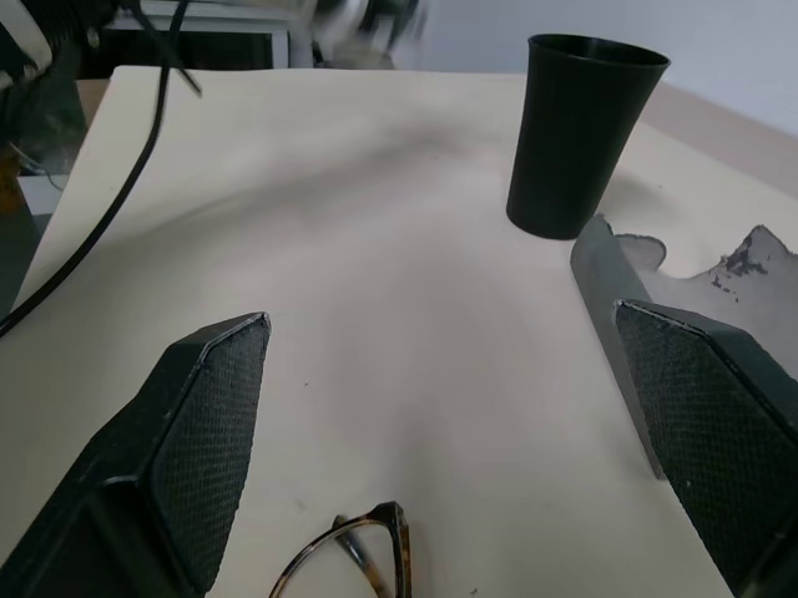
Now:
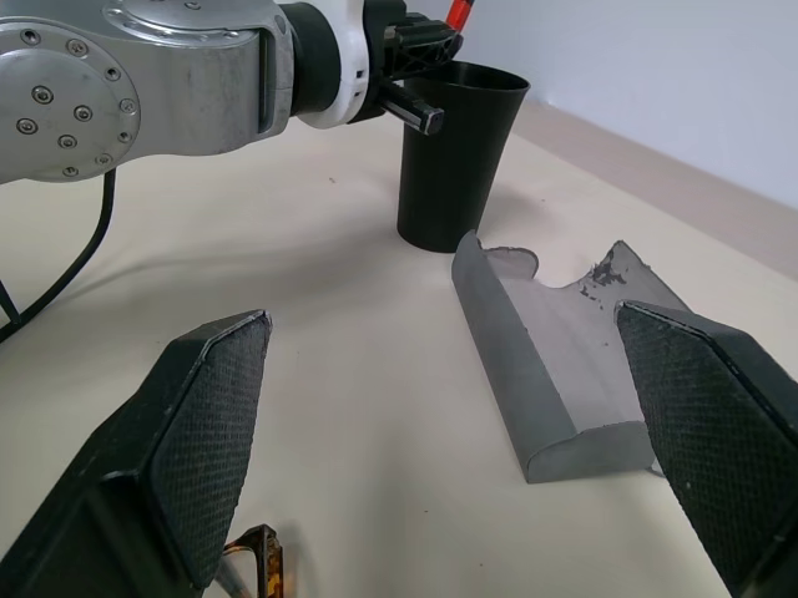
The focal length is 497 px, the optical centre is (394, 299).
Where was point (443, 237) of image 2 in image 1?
[557, 223]
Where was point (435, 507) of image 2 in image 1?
[563, 501]
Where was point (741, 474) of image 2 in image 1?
on the gripper
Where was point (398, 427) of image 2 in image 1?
[519, 416]
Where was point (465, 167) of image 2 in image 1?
[589, 149]
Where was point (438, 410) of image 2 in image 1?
[560, 401]
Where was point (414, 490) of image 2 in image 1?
[540, 481]
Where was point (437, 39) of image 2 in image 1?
moved
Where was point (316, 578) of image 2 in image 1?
[444, 559]
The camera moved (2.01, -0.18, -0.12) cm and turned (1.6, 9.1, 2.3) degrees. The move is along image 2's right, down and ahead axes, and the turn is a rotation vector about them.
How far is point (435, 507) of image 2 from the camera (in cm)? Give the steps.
Match in image 1: (563, 501)
Lens distortion: small
Without the rotation = (563, 501) rotated by (-1.6, -9.1, -2.3) degrees = (488, 503)
Shift in x = 488 - 435 = 53 px
Pixels from centre = 488 - 394 = 94 px
Depth = (focal length * move right - pixels from centre * move ahead) / shift = (497 * 2.01 - 94 * (-0.12)) / 53 = (998.97 - (-11.28)) / 53 = 1010.25 / 53 = 19.1 cm
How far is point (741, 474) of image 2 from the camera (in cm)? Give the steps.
Match in image 1: it moves with the camera, so can't triangulate
Depth by eye ~ 6.5 cm
